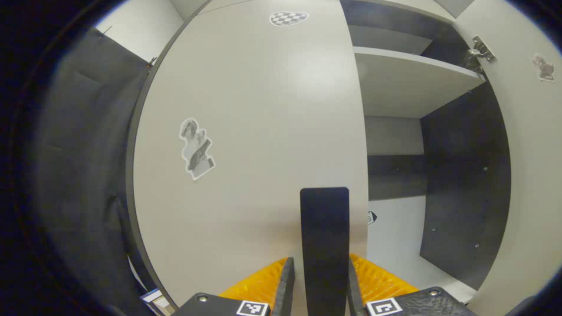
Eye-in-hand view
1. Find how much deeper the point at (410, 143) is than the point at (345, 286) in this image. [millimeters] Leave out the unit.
318
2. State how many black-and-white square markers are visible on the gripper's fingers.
Two markers.
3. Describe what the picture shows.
A wide-angle view shows a gripper with orange parts and square markers holding or touching a black rectangular piece in front of a pale cabinet with stickers, with one door open to reveal shelves.
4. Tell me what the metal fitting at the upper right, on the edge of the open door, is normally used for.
It is a hinge, used to attach a door and let it swing open and closed.
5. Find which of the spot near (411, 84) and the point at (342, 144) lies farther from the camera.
spot near (411, 84)
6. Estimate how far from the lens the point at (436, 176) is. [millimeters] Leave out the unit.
337
